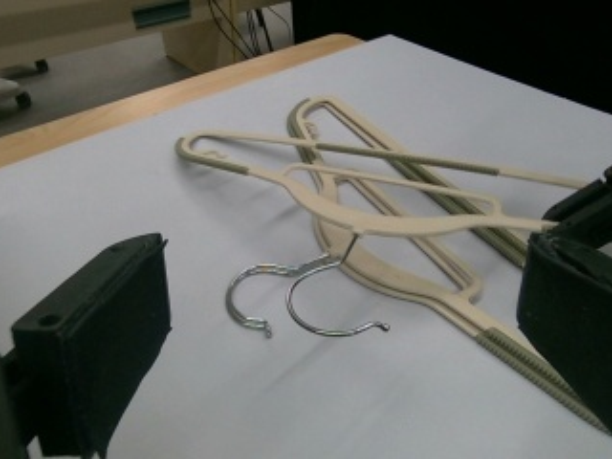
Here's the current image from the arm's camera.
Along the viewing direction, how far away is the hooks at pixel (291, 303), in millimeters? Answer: Roughly 271 millimeters from the viewpoint.
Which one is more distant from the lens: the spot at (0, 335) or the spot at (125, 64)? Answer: the spot at (125, 64)
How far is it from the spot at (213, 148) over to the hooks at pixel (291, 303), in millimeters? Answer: 195 millimeters
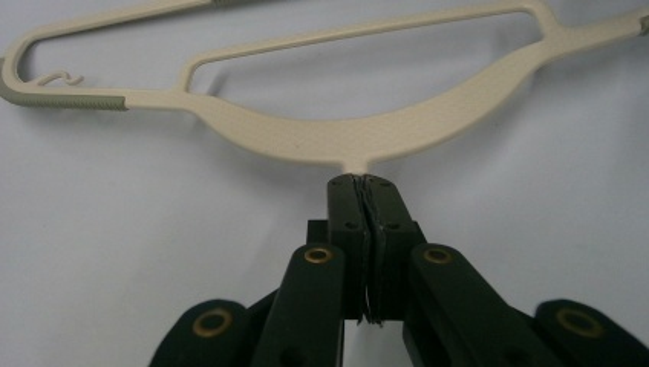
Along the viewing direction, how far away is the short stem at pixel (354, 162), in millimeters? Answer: Roughly 100 millimeters from the viewpoint.
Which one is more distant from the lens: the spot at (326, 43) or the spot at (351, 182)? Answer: the spot at (326, 43)
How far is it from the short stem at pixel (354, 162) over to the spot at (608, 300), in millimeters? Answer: 91 millimeters
